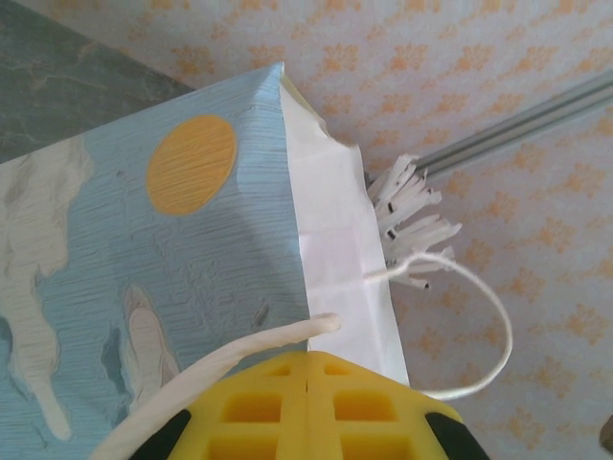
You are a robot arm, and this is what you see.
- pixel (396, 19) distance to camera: 17.7 in
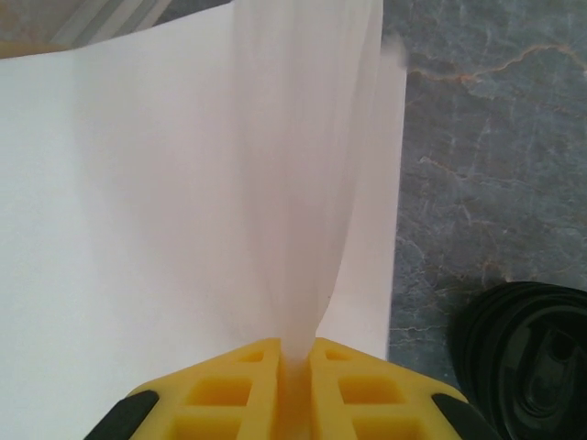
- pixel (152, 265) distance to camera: 8.0 in
